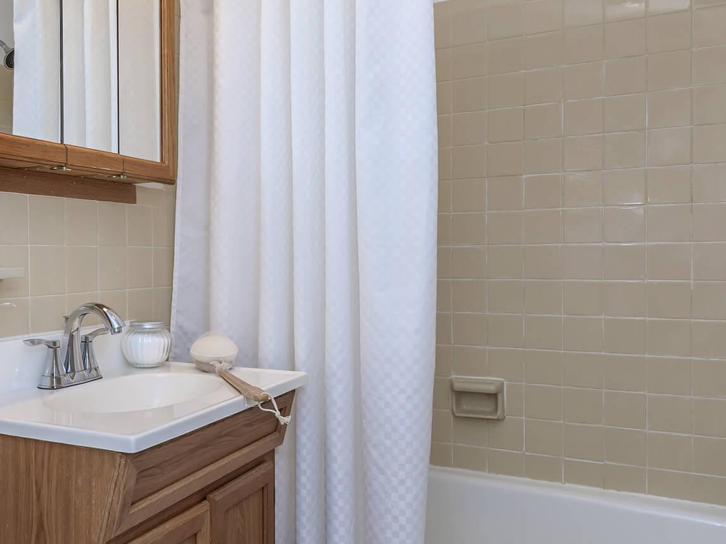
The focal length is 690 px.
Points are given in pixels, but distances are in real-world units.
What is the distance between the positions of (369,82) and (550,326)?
45.6 inches

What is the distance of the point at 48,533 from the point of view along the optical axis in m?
1.11

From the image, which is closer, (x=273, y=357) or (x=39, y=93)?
(x=39, y=93)

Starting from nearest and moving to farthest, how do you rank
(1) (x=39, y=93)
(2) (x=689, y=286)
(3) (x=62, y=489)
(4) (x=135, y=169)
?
(3) (x=62, y=489)
(1) (x=39, y=93)
(4) (x=135, y=169)
(2) (x=689, y=286)

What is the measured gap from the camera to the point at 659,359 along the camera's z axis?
7.75 ft

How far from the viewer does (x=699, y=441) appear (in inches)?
91.5

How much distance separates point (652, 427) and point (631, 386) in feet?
0.44

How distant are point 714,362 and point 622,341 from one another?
24 cm

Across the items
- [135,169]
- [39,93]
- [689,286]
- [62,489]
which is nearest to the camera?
[62,489]

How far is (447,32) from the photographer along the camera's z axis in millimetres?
2560

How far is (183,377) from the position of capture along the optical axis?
1.59 meters

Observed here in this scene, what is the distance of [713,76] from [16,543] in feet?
7.40

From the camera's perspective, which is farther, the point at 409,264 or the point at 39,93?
the point at 409,264

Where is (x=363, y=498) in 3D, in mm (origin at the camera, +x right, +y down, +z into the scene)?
(-13, 591, 1828)

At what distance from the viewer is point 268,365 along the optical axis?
71.7 inches

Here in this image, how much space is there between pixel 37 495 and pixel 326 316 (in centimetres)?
85

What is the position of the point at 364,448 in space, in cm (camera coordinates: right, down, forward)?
(-1, 44, 177)

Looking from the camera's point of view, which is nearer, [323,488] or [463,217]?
[323,488]

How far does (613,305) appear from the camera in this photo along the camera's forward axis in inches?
94.3

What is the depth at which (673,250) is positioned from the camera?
91.9 inches

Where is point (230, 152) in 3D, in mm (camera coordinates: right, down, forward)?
(-370, -328, 1858)

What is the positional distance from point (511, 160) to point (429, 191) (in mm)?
889

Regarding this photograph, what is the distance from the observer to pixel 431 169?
1.69 m
